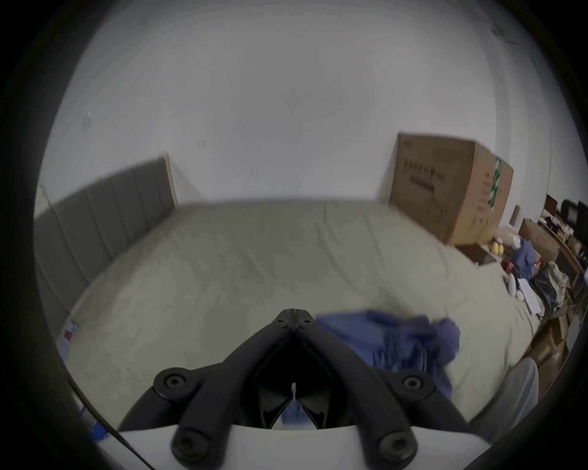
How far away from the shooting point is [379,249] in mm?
573

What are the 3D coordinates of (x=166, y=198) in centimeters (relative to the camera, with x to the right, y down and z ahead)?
(-81.2, -23.7, 89.6)

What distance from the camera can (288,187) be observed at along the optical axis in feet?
3.457

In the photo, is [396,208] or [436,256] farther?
[396,208]

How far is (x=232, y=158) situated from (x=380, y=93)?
101.7cm

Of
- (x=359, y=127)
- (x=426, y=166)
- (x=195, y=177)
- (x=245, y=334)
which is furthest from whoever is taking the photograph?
(x=195, y=177)

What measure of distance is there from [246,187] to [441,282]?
1092 millimetres

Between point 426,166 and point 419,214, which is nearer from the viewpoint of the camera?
point 426,166

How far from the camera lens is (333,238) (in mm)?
639

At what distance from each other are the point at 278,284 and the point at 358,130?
98.6 cm

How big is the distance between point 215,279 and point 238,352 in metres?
0.438

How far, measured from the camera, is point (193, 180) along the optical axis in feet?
3.213

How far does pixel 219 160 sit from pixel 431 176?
3.927ft

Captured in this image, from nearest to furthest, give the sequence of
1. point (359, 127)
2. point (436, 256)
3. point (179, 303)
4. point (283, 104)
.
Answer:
1. point (179, 303)
2. point (436, 256)
3. point (283, 104)
4. point (359, 127)

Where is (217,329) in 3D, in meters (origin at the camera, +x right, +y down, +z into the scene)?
(-0.164, 0.201, 0.315)

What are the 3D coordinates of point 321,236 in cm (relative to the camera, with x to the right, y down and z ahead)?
(10.2, 0.4, 65.2)

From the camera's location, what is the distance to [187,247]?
1.915 feet

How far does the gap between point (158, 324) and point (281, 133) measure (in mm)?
1028

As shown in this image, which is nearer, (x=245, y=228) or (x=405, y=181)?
(x=245, y=228)

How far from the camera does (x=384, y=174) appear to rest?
40.57 inches

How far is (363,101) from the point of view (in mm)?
786

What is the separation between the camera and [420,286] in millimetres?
410

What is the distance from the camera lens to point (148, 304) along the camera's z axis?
338mm
